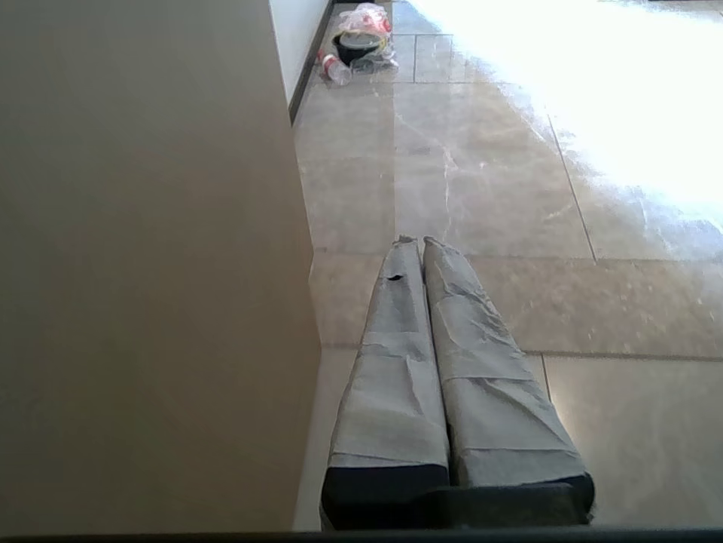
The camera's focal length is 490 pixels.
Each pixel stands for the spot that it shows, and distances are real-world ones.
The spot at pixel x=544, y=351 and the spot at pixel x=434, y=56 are 50.8 inches apart.
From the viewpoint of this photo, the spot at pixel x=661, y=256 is 40.7 inches away.
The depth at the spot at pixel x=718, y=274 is 38.9 inches.
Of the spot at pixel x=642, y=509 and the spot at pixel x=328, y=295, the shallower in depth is the spot at pixel x=642, y=509.
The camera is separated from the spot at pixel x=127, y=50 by 11.4 inches.
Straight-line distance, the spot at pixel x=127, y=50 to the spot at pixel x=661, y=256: 42.7 inches.
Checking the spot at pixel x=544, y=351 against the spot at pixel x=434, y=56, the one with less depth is the spot at pixel x=544, y=351.
